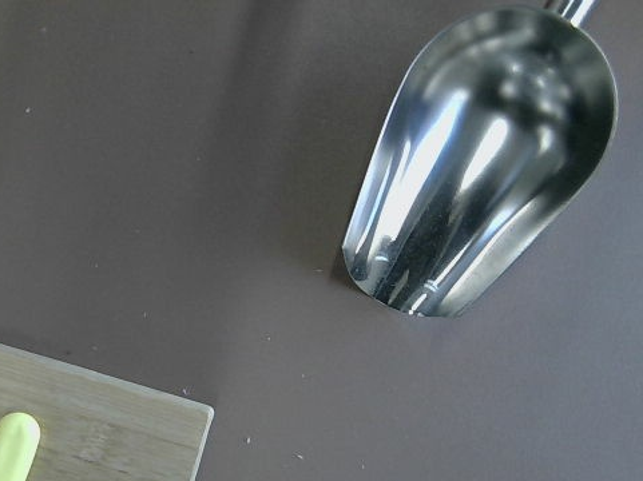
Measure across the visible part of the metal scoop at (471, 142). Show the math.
True size: about 9.4 cm
Edge pixels: (394, 104), (574, 194)
Apparent size = sqrt((574 - 394)^2 + (194 - 104)^2) = 201 px
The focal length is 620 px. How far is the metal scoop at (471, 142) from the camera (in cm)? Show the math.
Distance from the camera = focal length * true size / apparent size = 620 * 9.4 / 201 = 29.0 cm
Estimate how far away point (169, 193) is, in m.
0.327
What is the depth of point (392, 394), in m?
0.329
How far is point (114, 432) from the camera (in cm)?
31.8
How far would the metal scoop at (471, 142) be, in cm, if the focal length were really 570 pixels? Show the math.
Distance from the camera = focal length * true size / apparent size = 570 * 9.4 / 201 = 26.7 cm
